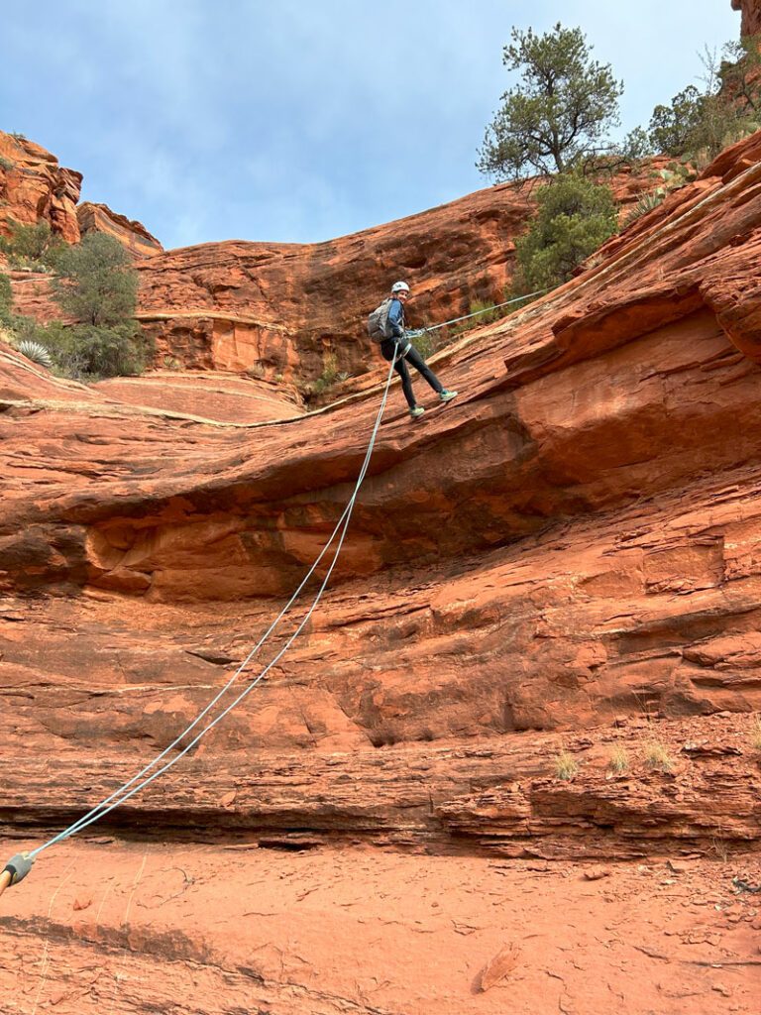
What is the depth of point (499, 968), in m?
4.367
